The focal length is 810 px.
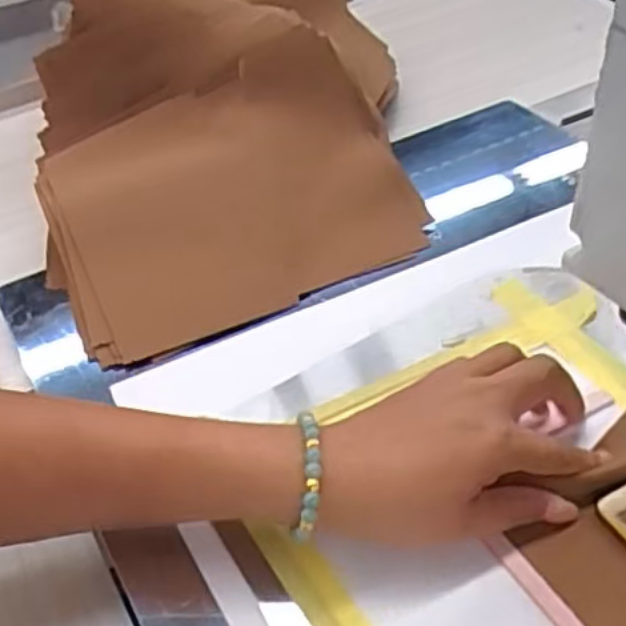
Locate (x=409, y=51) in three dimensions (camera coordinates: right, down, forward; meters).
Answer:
(0.095, -0.263, 0.846)

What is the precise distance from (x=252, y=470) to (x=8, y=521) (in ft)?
0.376

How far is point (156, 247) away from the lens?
1.753ft

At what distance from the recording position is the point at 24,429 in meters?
0.350

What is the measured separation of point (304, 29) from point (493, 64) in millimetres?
264

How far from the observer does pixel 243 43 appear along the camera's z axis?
2.020 ft

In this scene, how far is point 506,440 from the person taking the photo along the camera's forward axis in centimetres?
37.6

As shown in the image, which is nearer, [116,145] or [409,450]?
[409,450]

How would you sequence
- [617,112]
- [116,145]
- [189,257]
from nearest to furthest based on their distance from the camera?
[617,112] < [189,257] < [116,145]

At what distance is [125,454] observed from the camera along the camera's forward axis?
0.355 meters

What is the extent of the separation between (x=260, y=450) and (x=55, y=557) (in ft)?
0.467

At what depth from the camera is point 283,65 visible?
0.606m

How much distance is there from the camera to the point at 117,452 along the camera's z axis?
1.166ft

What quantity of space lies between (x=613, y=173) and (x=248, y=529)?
22.4cm

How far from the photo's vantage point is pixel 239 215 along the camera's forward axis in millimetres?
547

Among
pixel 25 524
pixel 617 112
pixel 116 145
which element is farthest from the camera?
pixel 116 145

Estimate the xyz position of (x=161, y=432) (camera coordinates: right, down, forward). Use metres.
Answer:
(-0.070, 0.055, 0.366)

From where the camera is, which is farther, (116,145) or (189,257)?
(116,145)

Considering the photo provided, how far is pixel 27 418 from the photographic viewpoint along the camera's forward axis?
0.354 m

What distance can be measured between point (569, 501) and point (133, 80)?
0.435 meters

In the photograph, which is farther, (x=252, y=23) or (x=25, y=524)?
(x=252, y=23)

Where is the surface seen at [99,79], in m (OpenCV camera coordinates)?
(-0.166, -0.180, 0.621)

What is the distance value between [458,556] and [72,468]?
0.610 ft
